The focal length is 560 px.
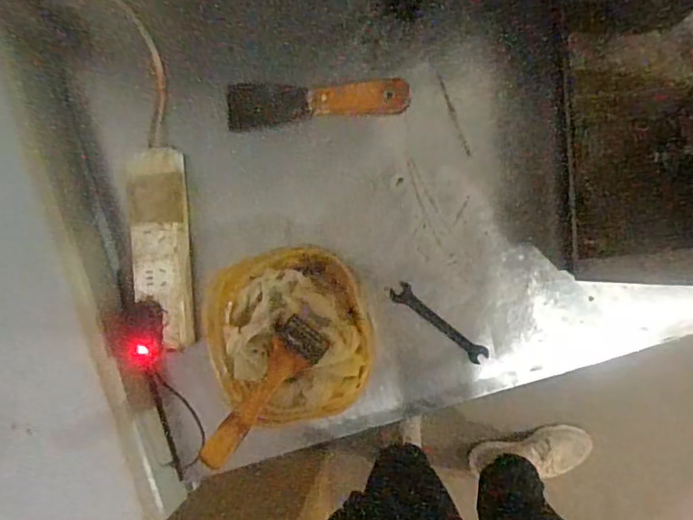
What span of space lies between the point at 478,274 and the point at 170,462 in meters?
0.37

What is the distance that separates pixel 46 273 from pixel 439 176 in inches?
14.91

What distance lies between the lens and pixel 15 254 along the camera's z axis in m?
0.46

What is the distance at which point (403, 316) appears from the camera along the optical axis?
56.3cm

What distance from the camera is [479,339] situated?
1.814 feet

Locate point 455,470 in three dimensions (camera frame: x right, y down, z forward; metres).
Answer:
(0.233, 0.449, 1.194)

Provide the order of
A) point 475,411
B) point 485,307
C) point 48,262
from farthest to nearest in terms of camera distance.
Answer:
point 475,411
point 485,307
point 48,262

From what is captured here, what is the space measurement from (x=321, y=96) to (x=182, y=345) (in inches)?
11.26

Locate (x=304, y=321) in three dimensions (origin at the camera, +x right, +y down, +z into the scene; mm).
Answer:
(-40, 58, 525)

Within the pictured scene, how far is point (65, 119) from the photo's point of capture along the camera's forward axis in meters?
0.57

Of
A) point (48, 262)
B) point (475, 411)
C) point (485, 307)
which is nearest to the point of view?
point (48, 262)

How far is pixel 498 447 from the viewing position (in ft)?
3.92

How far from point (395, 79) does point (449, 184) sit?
120 millimetres

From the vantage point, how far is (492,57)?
556mm

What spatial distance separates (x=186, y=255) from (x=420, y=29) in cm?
32.4

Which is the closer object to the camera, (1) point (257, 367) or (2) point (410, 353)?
(1) point (257, 367)

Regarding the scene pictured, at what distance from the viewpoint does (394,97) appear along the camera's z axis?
56.6 centimetres

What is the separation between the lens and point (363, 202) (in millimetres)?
569

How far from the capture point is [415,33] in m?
0.56

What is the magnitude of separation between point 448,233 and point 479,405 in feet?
2.51

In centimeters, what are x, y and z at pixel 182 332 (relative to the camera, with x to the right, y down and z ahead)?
(-16.2, 7.1, 55.3)

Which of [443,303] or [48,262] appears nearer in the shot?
[48,262]

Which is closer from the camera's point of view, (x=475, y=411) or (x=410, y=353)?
(x=410, y=353)
